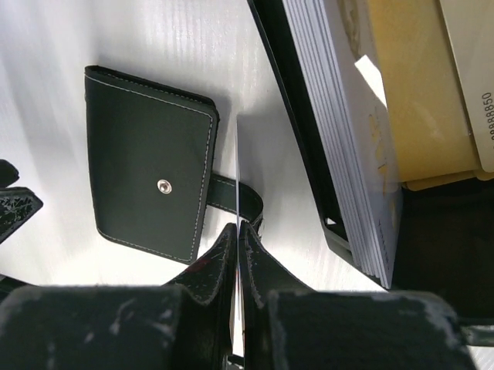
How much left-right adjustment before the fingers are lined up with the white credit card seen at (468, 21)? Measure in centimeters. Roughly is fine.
right by 7

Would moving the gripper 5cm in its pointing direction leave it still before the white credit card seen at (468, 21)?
Nope.

